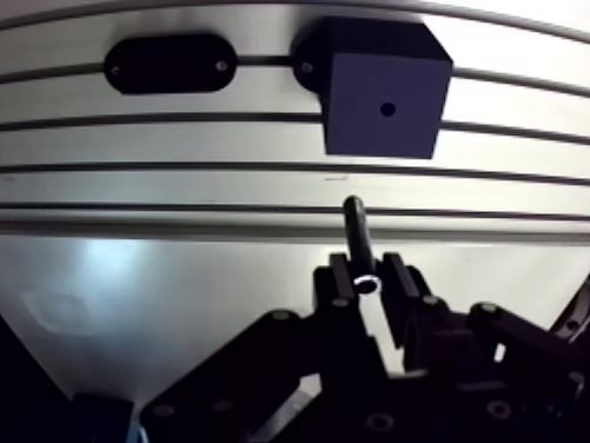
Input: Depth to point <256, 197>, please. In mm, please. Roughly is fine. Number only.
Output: 416
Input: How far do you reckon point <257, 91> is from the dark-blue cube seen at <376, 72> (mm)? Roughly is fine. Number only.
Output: 116
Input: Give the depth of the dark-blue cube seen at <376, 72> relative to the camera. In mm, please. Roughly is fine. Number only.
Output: 256
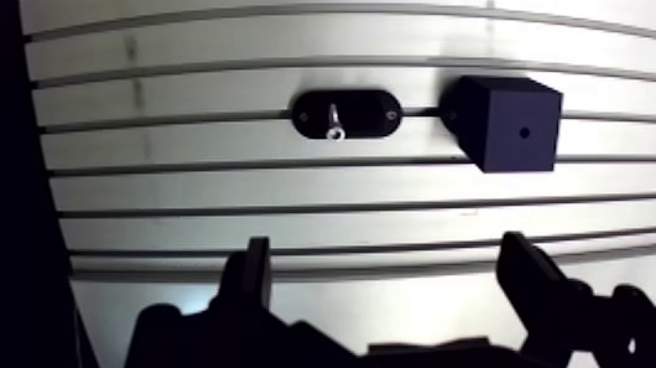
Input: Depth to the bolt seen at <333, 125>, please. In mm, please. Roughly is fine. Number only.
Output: 405
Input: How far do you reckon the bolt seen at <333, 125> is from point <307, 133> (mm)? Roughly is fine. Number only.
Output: 44
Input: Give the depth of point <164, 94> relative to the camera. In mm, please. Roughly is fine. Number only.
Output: 434
